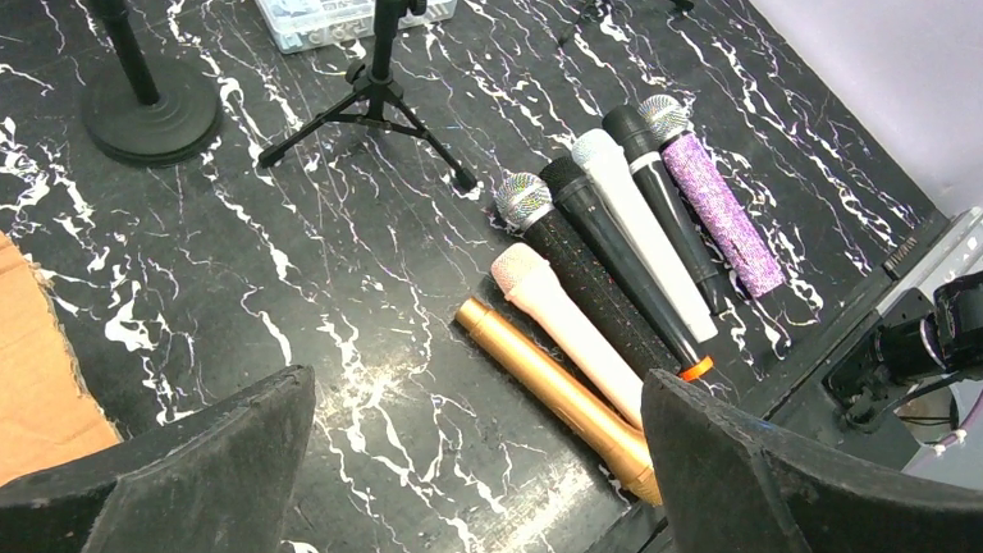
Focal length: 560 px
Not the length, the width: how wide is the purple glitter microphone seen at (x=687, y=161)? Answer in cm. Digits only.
4.1
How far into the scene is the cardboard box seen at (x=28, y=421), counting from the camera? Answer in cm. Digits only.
26.4
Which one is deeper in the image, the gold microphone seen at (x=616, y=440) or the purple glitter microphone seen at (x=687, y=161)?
purple glitter microphone
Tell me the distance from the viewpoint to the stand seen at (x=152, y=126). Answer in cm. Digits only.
46.2
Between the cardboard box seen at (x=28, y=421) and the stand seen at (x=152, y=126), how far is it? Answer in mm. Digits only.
295
